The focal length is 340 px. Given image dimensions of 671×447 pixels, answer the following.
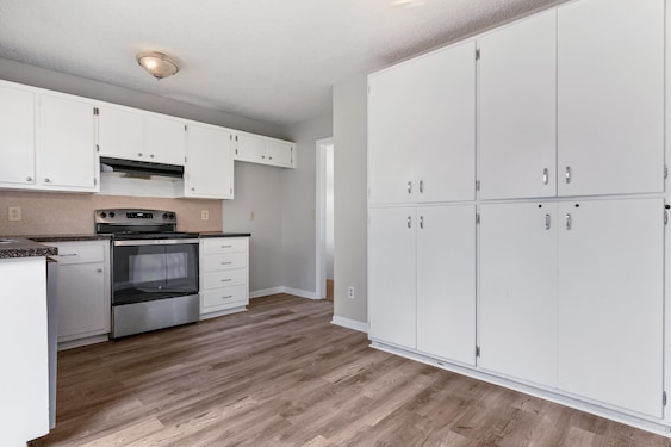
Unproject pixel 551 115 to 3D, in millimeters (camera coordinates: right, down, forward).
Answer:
(1305, -654, 1999)

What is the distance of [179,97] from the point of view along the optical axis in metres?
4.12

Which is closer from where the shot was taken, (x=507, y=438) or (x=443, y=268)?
(x=507, y=438)

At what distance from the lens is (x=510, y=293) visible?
2146 millimetres

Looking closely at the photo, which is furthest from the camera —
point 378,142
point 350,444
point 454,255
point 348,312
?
point 348,312

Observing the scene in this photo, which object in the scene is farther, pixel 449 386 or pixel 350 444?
pixel 449 386

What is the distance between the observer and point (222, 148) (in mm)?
4291

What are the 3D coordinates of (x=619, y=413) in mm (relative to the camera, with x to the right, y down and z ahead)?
(1553, 1036, 1782)

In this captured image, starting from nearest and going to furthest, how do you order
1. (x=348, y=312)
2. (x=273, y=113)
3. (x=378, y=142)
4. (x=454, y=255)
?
(x=454, y=255) < (x=378, y=142) < (x=348, y=312) < (x=273, y=113)

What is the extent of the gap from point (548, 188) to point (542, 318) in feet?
2.59

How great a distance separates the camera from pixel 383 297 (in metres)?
2.91

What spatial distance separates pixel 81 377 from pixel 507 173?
323 cm

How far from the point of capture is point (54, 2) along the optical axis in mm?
2363

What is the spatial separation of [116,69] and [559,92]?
3.76 meters

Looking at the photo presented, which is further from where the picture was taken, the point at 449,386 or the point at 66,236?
the point at 66,236

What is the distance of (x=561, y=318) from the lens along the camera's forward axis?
76.5 inches

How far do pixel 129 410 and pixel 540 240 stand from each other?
104 inches

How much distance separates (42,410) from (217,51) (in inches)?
108

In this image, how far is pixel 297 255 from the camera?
508 centimetres

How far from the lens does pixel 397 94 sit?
2784 millimetres

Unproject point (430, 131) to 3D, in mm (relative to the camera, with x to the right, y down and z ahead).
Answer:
(732, -698, 2564)

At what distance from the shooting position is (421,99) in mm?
2619

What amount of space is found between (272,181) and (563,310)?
4.17 metres
